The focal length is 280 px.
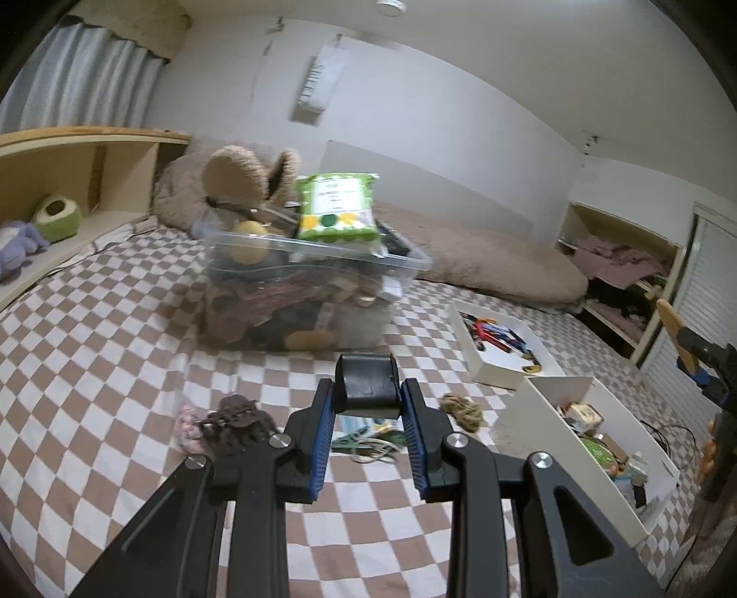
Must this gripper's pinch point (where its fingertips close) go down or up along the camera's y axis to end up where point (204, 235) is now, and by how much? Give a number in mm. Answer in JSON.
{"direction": "up", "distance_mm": 134}

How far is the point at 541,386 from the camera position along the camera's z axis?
382mm

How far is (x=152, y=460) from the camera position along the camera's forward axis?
0.200 meters

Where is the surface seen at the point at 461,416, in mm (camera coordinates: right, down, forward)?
(146, 154, 396)

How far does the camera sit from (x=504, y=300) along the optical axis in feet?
3.531

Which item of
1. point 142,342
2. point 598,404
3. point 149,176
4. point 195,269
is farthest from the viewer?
point 149,176

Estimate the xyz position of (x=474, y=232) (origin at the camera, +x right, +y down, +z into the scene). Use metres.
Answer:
(0.467, -0.360, 1.116)

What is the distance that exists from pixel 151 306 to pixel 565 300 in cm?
150.5

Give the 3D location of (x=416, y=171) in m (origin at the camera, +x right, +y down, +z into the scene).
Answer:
(0.222, -0.636, 1.117)

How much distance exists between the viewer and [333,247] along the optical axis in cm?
36.9

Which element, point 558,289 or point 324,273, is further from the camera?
point 558,289

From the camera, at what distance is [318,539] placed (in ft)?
0.659

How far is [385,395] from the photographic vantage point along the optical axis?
0.363 ft

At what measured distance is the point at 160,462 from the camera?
0.205 m

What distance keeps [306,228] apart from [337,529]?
1.189 feet

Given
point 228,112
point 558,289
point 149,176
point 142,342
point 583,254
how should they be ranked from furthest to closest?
point 583,254 → point 558,289 → point 228,112 → point 149,176 → point 142,342

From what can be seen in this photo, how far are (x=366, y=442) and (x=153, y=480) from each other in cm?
24.8

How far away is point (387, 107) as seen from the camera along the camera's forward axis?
95.5cm

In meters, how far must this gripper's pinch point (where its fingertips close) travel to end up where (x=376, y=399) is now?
0.022

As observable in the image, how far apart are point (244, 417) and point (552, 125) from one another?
177.8cm

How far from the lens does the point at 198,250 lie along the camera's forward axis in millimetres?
652

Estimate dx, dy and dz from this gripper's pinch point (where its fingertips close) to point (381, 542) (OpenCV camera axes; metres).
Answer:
(0.015, 0.187, 0.082)

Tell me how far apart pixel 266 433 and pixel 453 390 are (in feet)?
1.105

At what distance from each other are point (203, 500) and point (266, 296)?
0.365 metres

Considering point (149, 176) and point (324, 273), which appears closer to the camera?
point (324, 273)

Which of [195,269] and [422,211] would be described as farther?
[422,211]

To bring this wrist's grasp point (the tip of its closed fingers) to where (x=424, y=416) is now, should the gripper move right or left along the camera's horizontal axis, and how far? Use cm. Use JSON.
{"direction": "right", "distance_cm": 2.0}
